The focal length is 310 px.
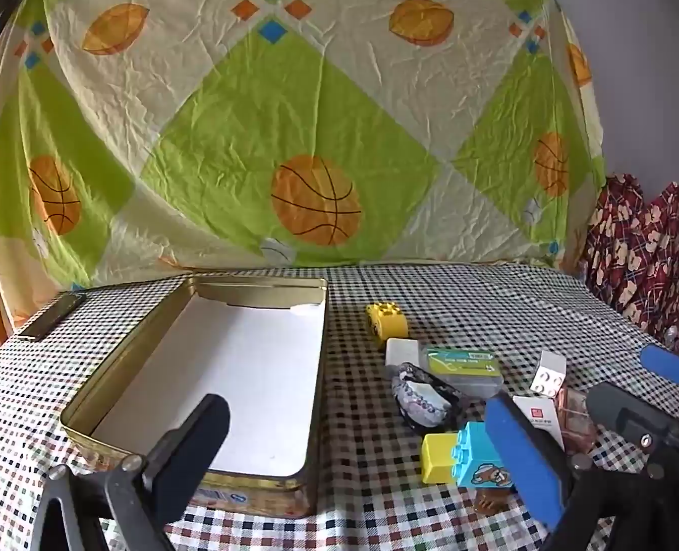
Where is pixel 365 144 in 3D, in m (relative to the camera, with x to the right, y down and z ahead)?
(0.042, -0.224, 0.493)

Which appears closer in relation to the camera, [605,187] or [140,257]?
[140,257]

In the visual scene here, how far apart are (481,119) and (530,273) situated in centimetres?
33.9

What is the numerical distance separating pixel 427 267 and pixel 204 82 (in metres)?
0.54

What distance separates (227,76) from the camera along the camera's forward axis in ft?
1.31

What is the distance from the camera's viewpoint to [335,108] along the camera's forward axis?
460mm

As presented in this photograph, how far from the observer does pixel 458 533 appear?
13.1cm

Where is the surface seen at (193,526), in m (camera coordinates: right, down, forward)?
(-0.098, 0.155, 0.131)

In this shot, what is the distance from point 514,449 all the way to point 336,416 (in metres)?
0.18

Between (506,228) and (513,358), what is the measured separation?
38.7 centimetres

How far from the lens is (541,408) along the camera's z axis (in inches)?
7.94

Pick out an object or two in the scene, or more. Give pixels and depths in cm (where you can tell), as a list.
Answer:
- yellow brick [386, 320]: 33.0 cm
- blue-and-yellow bear block [458, 460]: 15.5 cm
- dark flat phone-like bar [52, 316]
- open gold tin [263, 473]
- white brick [549, 373]: 24.7 cm
- clear green-labelled case [462, 369]

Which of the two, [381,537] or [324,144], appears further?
[324,144]

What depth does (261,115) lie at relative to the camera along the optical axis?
43.8 cm

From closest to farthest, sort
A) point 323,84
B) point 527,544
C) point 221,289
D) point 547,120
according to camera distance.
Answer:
point 527,544 → point 221,289 → point 323,84 → point 547,120

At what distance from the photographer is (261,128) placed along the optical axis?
44.7 cm

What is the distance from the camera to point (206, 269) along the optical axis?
0.54 m

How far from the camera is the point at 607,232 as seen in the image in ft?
2.04
